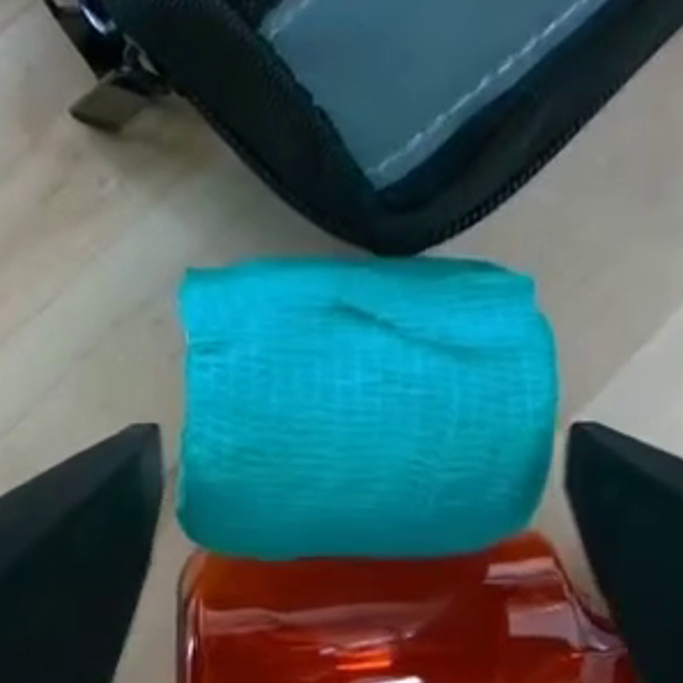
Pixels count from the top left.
Prompt: For my lab report, what is the width of the teal bandage roll at x=371, y=366? Report lengths in inches.
Response: 2.0

Prompt: The red bottle at x=447, y=642 or the teal bandage roll at x=371, y=366, which one's closer?
Response: teal bandage roll

